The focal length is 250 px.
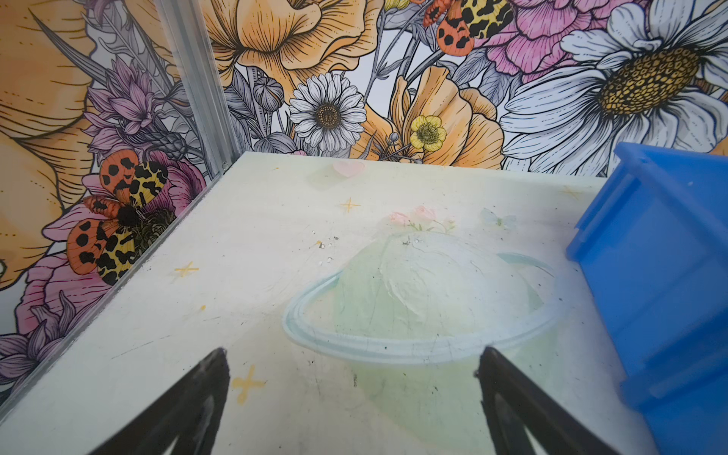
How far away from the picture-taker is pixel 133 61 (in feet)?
1.014

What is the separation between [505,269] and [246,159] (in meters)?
0.424

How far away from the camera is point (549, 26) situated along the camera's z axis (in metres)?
0.322

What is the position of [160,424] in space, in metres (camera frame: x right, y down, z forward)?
(-0.048, 0.047, 0.062)

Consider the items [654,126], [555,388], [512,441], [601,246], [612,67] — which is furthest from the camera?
[654,126]

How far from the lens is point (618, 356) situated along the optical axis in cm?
20.9

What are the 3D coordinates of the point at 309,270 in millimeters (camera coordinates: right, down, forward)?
(-50, 49, 271)

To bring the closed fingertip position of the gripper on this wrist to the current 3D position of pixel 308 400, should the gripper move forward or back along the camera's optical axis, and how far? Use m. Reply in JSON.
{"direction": "forward", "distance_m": 0.089}

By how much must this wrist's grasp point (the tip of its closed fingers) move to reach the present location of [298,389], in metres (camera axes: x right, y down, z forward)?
(-0.042, 0.065, 0.094)

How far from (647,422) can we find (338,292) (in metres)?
0.239

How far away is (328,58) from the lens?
1.268ft

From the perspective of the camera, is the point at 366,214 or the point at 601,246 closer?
the point at 601,246

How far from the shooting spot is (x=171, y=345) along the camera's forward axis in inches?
8.27

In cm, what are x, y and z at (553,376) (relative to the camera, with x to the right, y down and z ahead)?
(15.2, 11.2, 19.7)

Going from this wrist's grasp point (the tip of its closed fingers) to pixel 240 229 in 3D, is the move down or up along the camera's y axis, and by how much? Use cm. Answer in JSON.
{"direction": "up", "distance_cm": 4.1}

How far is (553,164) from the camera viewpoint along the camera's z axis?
426mm

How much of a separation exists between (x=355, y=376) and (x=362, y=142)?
0.359 metres

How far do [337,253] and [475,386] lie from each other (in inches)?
6.68

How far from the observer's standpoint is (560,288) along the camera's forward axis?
0.257 m

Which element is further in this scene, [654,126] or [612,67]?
[654,126]

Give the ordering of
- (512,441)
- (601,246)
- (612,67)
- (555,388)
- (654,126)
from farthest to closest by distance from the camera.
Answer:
(654,126) → (612,67) → (601,246) → (555,388) → (512,441)

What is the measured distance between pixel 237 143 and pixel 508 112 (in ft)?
1.543

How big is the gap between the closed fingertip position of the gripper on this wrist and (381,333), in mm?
135

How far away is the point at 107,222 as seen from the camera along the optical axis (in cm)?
29.3

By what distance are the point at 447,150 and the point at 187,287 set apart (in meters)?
0.416

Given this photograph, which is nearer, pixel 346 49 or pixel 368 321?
pixel 368 321

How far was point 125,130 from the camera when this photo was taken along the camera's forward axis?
306 mm
